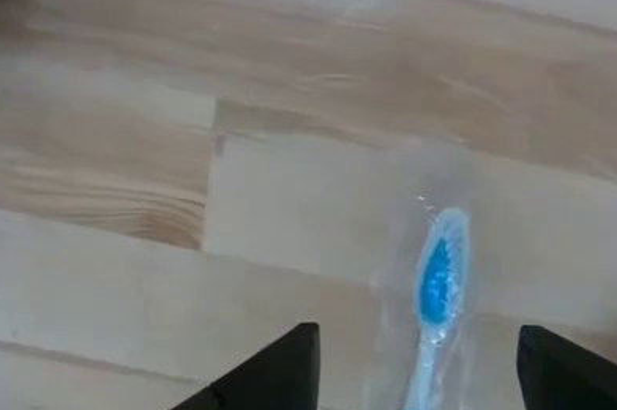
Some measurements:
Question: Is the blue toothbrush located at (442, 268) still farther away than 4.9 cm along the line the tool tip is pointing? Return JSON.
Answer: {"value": false}

